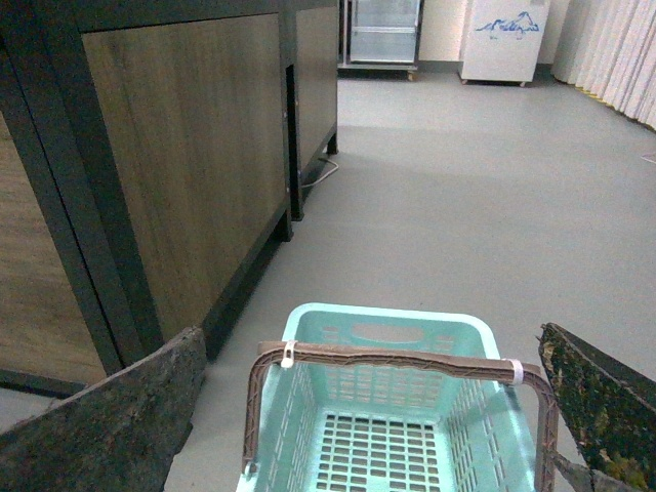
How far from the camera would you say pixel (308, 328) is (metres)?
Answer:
0.606 metres
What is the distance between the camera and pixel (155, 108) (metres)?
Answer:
0.500 metres
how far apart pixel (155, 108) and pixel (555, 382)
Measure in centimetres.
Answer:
52.7 centimetres
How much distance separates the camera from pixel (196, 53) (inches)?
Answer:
23.0 inches
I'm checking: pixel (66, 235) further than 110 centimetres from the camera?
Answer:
no
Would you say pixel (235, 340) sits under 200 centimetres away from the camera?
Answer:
yes
